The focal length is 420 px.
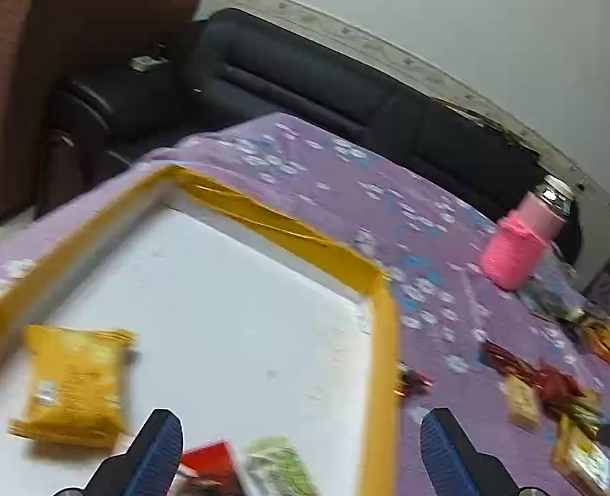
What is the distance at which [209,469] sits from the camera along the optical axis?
185 mm

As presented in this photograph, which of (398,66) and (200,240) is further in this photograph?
(398,66)

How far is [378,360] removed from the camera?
0.305 m

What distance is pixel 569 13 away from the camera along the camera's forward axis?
1.357m

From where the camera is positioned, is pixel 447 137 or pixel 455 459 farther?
pixel 447 137

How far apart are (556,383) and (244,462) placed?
0.367m

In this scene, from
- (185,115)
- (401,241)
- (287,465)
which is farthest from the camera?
(185,115)

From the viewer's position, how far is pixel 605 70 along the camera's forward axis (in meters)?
1.413

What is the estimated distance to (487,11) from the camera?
1.462m

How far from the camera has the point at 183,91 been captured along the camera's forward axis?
1508 millimetres

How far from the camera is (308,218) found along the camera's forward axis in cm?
45.1

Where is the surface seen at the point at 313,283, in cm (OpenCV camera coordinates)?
(0.7, 3.2, 37.7)

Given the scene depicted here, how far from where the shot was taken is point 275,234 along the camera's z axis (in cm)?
37.4

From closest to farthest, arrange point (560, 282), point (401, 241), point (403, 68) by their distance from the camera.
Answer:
point (401, 241) → point (560, 282) → point (403, 68)

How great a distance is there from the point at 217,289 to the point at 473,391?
254mm

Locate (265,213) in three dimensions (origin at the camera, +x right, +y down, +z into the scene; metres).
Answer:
(-0.035, -0.031, 0.370)

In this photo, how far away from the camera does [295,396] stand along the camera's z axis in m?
0.265

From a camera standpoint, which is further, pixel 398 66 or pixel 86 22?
pixel 398 66

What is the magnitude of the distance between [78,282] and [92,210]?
0.318ft

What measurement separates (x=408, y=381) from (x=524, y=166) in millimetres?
1566

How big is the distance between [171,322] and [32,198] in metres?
1.423

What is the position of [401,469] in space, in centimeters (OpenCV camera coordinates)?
(6.8, 15.1, 25.4)

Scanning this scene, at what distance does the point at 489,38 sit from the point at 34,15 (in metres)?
1.672
